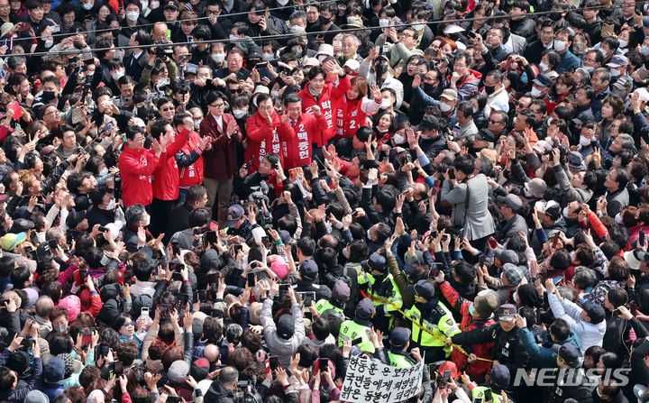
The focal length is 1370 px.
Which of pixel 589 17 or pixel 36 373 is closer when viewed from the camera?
pixel 36 373

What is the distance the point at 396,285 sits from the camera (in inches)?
492

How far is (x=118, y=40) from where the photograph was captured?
1812 cm

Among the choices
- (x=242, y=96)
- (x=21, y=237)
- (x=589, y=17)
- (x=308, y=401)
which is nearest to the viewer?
(x=308, y=401)

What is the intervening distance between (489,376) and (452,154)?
12.2ft

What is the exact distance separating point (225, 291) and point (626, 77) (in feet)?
21.8

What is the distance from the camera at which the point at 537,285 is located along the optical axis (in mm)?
12344

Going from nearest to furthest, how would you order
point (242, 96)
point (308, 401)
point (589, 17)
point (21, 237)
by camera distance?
point (308, 401), point (21, 237), point (242, 96), point (589, 17)

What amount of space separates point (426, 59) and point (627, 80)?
2424 mm

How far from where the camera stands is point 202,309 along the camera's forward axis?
461 inches

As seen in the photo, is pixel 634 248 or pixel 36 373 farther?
pixel 634 248

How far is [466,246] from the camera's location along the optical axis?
13172mm

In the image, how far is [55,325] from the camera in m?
11.5

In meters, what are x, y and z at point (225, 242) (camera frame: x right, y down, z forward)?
(-0.94, 0.39, 13.04)

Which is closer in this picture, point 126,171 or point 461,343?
point 461,343

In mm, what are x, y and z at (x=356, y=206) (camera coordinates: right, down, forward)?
(328, 46, 14078)

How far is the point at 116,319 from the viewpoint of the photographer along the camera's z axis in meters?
11.6

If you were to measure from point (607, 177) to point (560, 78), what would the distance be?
2.37 metres

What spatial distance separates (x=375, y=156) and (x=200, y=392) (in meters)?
4.93

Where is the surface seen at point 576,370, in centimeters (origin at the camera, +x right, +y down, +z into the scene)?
(206, 138, 1122)

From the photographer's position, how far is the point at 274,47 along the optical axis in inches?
690

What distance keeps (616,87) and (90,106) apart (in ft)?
20.3

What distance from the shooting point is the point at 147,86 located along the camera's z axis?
16703 millimetres
